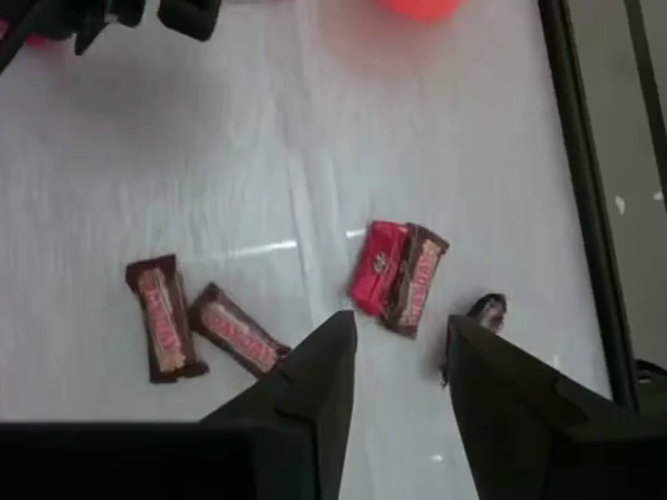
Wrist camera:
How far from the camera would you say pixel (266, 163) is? ~0.386 m
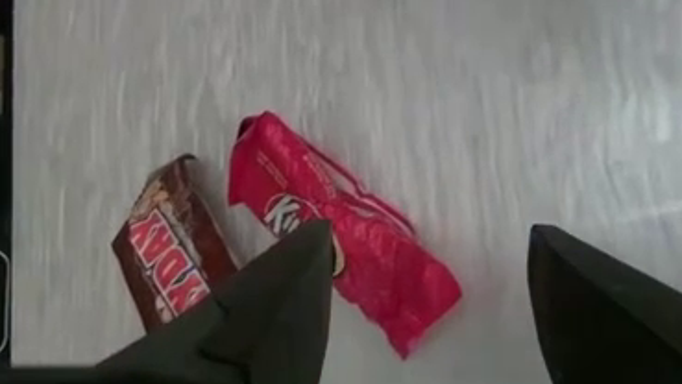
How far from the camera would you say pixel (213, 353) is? ~0.063 m
